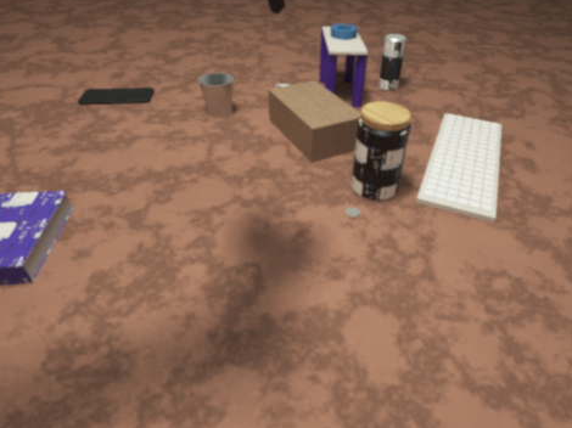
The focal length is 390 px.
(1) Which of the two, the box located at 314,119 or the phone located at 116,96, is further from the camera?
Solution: The more distant is the phone.
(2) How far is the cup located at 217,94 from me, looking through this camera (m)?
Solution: About 0.866 m from the camera.
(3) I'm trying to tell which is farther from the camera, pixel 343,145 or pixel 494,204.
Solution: Pixel 343,145, it's more distant.
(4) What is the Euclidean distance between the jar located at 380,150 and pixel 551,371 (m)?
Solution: The distance is about 0.366 m.
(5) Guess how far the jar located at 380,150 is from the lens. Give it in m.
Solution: About 0.603 m.
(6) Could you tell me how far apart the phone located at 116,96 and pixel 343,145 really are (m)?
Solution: Around 0.577 m, point to point.
